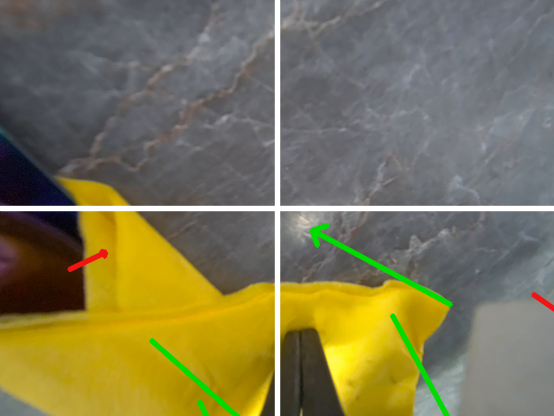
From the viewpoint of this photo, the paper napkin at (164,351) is 7.2 centimetres away.
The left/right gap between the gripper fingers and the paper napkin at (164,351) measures 3.7 centimetres left.
